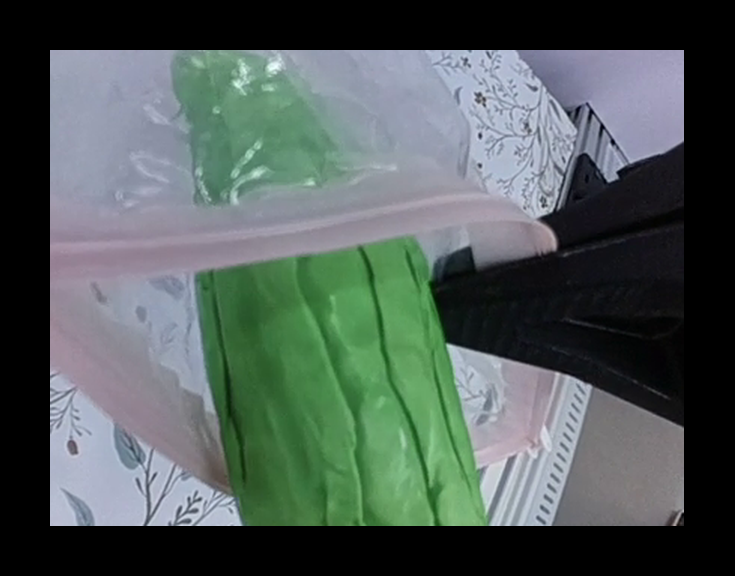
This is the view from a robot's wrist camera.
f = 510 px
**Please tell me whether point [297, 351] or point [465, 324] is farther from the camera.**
point [465, 324]

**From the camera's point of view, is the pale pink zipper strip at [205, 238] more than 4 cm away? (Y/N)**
Y

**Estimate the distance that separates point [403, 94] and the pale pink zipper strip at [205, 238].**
That's roughly 39.0 cm.

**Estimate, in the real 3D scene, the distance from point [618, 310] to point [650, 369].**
Around 3.4 cm, point to point.

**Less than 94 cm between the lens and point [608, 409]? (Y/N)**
Y

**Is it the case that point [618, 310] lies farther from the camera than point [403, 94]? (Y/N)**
N

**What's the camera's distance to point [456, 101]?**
I'd estimate 46.4 cm.

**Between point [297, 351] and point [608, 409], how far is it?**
roughly 53.8 cm

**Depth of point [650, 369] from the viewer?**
10.2 cm, roughly.

